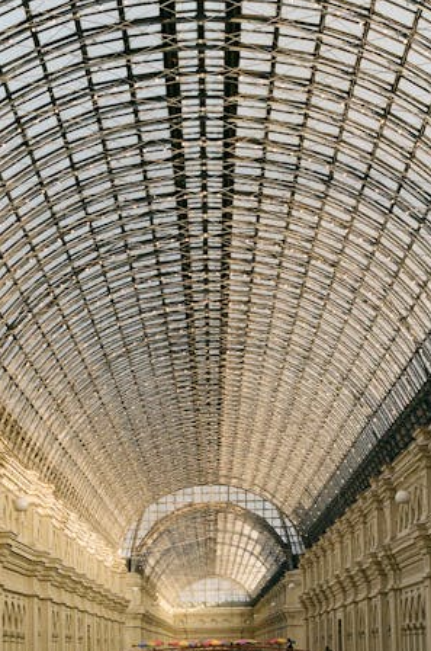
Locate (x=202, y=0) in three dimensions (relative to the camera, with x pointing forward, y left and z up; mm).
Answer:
(46407, 413, 10278)

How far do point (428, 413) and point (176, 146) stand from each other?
15201 mm

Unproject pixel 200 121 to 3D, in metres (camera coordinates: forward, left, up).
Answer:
(56.82, 0.56, 7.93)

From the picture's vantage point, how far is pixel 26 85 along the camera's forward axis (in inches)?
1902

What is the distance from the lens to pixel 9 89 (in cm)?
4769

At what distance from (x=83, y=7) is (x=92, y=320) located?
33.6m

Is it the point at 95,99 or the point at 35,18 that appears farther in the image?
the point at 95,99

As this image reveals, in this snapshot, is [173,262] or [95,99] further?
[173,262]

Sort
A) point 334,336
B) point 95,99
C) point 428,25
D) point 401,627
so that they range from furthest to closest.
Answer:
point 334,336, point 401,627, point 95,99, point 428,25

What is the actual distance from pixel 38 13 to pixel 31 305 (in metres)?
22.7

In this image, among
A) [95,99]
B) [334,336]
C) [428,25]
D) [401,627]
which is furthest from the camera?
[334,336]

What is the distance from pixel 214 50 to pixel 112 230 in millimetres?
17920

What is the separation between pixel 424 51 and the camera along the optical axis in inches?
1734

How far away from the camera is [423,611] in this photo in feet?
193

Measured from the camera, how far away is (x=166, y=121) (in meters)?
54.9

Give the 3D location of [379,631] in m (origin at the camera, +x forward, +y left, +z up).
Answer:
(71.82, -8.13, -15.14)

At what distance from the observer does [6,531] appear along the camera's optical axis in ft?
192

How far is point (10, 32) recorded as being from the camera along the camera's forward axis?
43268mm

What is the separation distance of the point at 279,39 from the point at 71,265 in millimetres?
20422

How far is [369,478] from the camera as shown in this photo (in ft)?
258

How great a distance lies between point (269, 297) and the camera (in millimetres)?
78543

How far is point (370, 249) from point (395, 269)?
152 centimetres

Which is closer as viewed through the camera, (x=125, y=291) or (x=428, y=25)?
(x=428, y=25)
